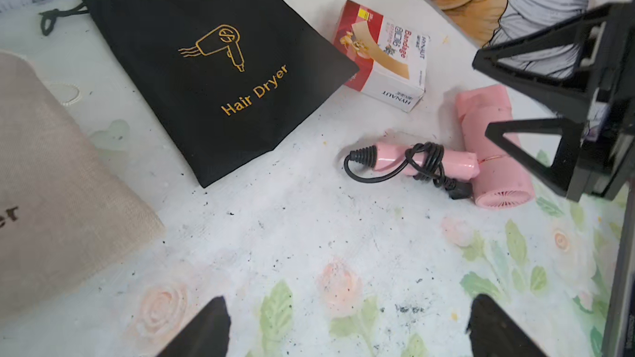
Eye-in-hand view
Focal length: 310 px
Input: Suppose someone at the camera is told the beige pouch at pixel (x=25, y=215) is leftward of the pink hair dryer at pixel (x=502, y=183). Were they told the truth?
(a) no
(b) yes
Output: b
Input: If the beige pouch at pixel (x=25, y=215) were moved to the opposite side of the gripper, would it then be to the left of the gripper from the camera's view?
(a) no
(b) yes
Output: a
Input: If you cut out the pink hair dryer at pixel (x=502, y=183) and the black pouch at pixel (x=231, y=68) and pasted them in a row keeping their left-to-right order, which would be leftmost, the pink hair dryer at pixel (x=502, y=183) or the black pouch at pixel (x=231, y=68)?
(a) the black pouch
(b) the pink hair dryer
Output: a
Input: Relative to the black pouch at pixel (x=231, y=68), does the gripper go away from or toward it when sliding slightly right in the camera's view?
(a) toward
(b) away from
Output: b
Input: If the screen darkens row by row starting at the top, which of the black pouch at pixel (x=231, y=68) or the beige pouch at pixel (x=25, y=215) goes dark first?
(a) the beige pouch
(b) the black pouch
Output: b
